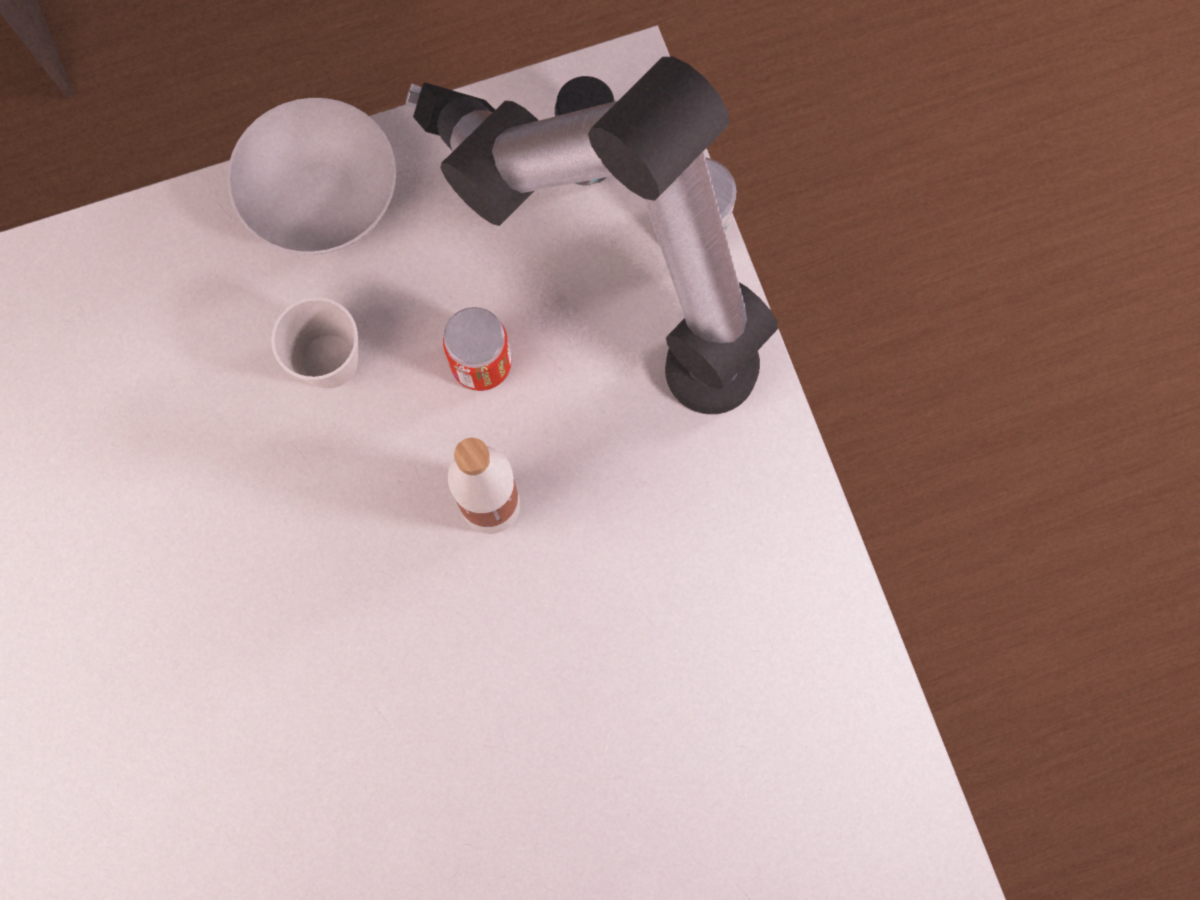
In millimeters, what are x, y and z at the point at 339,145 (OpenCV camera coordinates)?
(-282, -329, 1489)

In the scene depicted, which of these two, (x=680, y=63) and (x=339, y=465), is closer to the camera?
(x=680, y=63)

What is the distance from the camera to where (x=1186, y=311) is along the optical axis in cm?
230.1

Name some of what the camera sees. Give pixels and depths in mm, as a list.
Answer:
- bottle (483, 486): 1239 mm
- cup (317, 342): 1445 mm

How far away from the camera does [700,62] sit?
240.1 centimetres

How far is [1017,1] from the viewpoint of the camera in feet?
7.975

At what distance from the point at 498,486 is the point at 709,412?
0.901 feet

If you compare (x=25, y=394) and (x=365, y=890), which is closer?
(x=365, y=890)

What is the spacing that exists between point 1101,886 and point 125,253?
65.34 inches

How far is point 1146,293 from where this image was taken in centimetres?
230.8

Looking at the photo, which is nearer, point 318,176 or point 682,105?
point 682,105

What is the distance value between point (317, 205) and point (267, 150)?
7.9cm

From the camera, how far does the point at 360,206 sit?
1479 millimetres

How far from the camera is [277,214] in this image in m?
1.474

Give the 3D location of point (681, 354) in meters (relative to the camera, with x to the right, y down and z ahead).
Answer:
(0.078, -0.092, 1.324)

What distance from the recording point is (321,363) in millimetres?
1440

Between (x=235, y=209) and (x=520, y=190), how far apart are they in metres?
0.401

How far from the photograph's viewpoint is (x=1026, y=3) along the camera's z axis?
2430 millimetres
